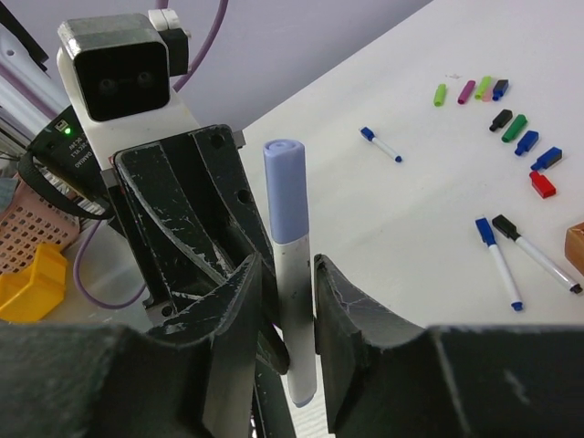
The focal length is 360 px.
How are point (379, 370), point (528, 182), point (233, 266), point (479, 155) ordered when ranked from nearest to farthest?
point (379, 370) → point (233, 266) → point (528, 182) → point (479, 155)

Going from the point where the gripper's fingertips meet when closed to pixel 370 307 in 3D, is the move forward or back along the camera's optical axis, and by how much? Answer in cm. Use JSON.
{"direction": "back", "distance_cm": 6.0}

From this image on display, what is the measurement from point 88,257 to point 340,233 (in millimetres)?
628

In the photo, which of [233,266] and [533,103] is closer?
[233,266]

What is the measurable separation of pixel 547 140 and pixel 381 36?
46.4 centimetres

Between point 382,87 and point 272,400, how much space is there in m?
0.547

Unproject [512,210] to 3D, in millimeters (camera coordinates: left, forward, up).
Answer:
(-246, 394, 11)

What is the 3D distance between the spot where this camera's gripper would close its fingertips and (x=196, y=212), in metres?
0.059

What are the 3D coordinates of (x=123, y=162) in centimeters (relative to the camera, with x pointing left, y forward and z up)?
(7.6, 16.0, 2.6)

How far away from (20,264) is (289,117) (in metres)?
0.722

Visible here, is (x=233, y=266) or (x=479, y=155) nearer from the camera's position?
(x=233, y=266)

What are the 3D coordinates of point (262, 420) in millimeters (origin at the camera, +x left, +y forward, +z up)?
(33, 395, -223)

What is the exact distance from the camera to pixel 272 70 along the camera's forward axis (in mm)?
806

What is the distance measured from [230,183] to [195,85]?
0.697m

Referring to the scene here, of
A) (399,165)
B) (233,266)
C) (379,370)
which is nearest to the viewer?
(379,370)

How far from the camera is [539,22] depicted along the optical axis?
21.64 inches

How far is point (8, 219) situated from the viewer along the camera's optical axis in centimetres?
79.0

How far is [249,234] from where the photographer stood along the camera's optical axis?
0.551 feet

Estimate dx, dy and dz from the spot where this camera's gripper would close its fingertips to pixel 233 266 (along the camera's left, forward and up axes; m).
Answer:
(0.025, 0.012, -0.004)

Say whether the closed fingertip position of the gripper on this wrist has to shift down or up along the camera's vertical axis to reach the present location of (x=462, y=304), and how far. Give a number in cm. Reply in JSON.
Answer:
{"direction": "down", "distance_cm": 6.9}

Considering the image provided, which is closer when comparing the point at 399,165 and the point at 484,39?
the point at 399,165

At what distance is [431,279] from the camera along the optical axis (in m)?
0.393

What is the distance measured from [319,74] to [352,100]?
207 mm

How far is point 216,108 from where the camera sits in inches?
32.76

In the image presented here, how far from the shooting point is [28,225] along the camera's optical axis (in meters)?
0.819

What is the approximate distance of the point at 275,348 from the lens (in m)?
0.139

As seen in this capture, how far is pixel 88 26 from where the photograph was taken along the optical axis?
15.4cm
